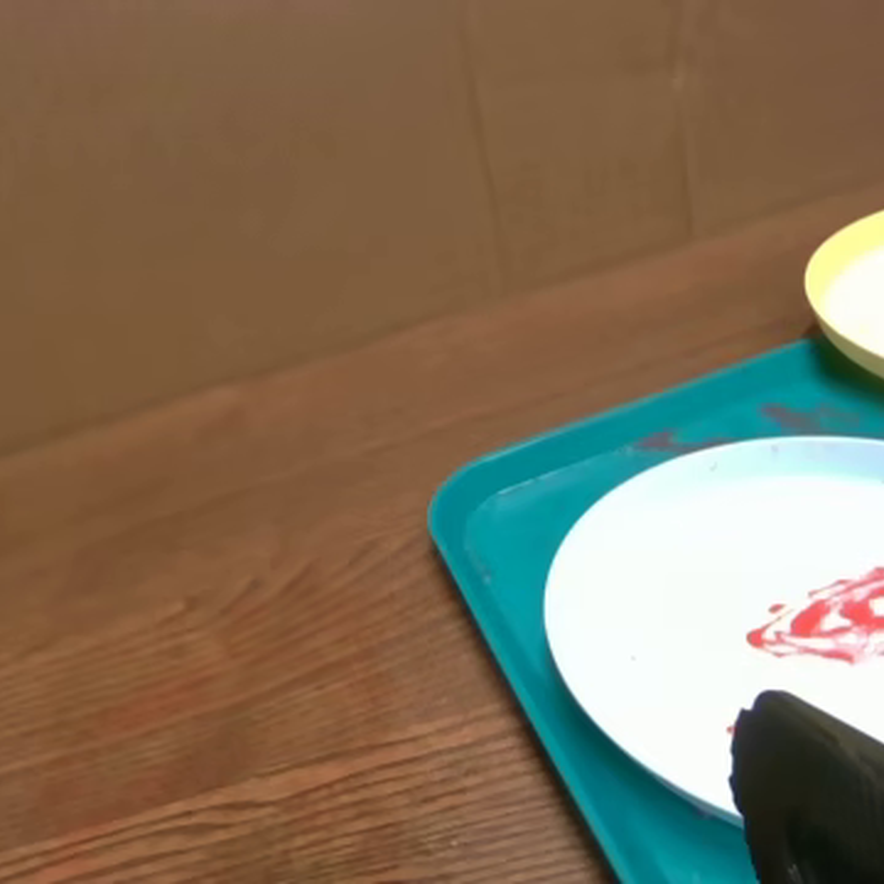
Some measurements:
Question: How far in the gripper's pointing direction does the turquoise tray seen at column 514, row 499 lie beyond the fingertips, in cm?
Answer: 27.3 cm

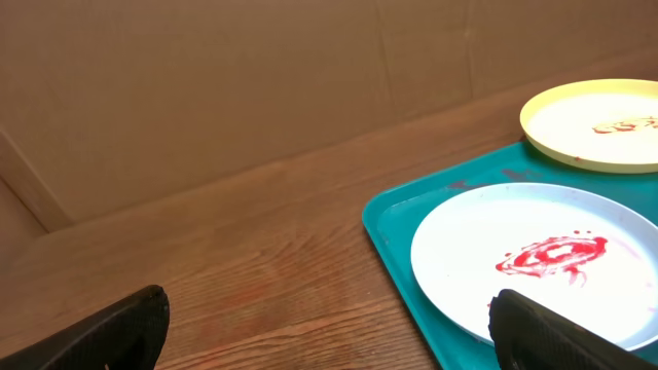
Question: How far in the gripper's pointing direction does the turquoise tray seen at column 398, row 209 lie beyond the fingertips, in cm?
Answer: 27.3 cm

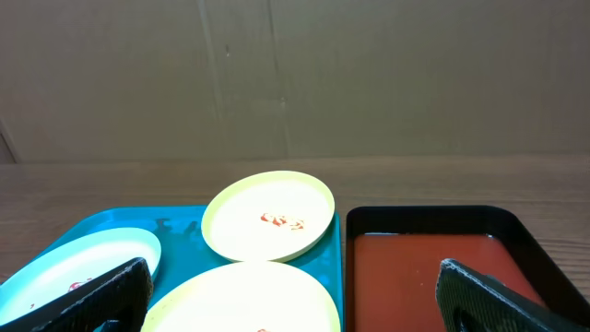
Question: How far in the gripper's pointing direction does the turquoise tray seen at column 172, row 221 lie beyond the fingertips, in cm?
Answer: 31.8 cm

